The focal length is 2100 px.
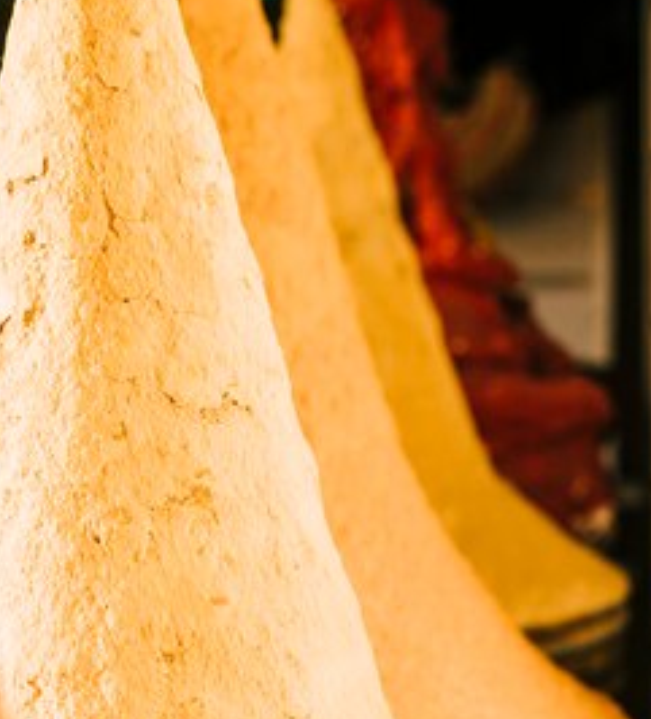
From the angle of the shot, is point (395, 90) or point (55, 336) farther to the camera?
point (395, 90)

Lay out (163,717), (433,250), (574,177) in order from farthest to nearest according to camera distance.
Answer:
(574,177) > (433,250) > (163,717)

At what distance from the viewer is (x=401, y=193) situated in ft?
10.7

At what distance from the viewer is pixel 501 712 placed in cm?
182

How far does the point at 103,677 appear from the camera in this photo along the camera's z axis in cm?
123

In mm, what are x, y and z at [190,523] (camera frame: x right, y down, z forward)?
(-82, 99, 1269)

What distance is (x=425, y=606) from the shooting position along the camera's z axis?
184 cm

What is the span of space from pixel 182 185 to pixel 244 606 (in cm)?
27

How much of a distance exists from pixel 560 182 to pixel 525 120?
91cm

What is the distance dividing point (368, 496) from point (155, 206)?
1.93 feet

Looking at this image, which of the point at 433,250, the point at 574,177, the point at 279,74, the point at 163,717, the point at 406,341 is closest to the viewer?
the point at 163,717

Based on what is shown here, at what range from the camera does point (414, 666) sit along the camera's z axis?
5.87 ft

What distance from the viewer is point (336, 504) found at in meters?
1.81

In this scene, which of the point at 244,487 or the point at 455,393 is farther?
the point at 455,393

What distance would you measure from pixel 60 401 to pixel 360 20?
7.08ft

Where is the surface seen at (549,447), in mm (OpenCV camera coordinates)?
(335, 132, 3173)

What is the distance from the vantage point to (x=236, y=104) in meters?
1.81

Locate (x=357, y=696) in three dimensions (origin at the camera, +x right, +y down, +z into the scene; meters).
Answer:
(0.02, 0.22, 1.38)

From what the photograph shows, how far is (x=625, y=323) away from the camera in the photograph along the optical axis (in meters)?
5.85

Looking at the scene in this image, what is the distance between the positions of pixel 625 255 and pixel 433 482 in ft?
12.0

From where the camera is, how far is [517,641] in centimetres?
197

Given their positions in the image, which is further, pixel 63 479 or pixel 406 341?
pixel 406 341
